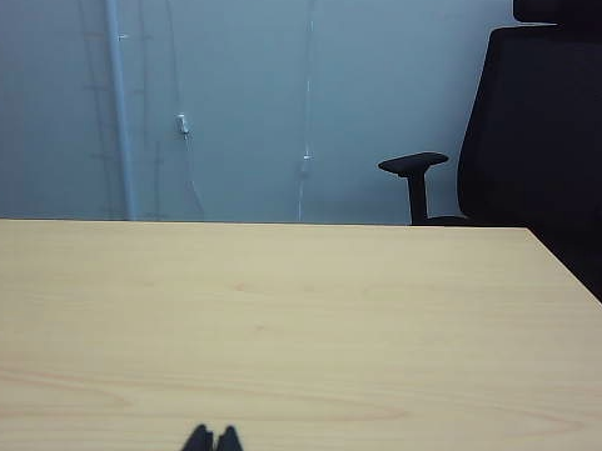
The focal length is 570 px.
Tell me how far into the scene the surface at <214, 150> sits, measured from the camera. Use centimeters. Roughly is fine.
197 centimeters.

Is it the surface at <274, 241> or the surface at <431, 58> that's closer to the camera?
The surface at <274, 241>.

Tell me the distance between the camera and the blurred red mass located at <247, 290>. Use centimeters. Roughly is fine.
I can't spot any blurred red mass.

